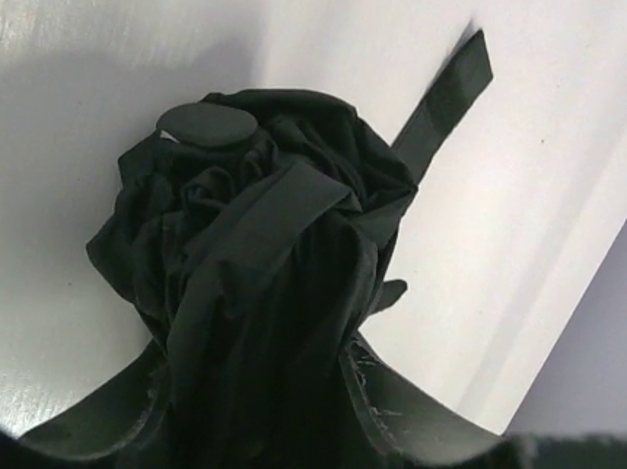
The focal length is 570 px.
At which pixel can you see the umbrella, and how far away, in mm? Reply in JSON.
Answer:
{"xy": [254, 227], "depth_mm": 102}

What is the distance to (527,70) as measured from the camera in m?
0.26

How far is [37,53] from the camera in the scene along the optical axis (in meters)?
0.10

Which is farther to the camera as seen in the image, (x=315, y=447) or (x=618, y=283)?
(x=618, y=283)

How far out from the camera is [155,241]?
11.2 centimetres

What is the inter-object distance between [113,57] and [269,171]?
38 millimetres

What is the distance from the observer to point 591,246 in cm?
55.7

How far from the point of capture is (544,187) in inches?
14.12

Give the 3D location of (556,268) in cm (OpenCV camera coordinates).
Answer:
(20.1, 2.9, 48.7)

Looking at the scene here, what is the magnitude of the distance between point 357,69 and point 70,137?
0.297 ft

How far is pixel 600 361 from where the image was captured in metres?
0.74

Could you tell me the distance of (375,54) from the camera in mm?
176

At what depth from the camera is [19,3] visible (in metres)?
0.10

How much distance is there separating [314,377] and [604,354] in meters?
0.74

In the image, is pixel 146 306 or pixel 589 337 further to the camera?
pixel 589 337

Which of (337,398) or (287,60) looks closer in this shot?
(337,398)

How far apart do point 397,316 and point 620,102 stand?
24.3cm

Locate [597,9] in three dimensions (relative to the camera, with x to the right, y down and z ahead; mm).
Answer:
(138, -110, 293)
